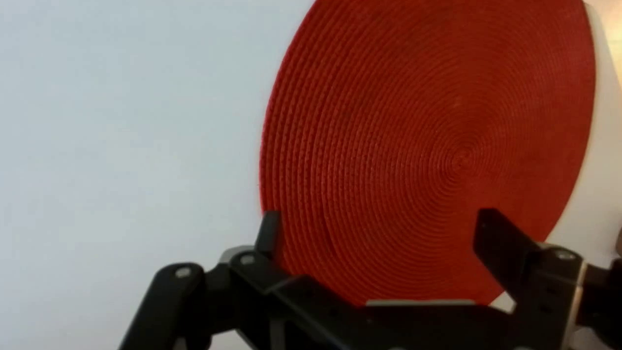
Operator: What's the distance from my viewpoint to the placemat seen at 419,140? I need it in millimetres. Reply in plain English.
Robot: The placemat seen at 419,140 lies at roughly 287 mm from the camera.
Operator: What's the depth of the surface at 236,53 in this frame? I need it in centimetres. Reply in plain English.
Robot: From where the picture was taken, the surface at 236,53 is about 21.6 cm away.
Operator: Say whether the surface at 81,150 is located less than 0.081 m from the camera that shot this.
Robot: No.
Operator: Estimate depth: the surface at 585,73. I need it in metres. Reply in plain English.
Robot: From the lens, the surface at 585,73 is about 0.355 m away.
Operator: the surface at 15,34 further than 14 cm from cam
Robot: Yes.
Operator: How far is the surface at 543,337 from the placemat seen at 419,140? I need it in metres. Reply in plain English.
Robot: The real-world distance between the surface at 543,337 and the placemat seen at 419,140 is approximately 0.226 m.
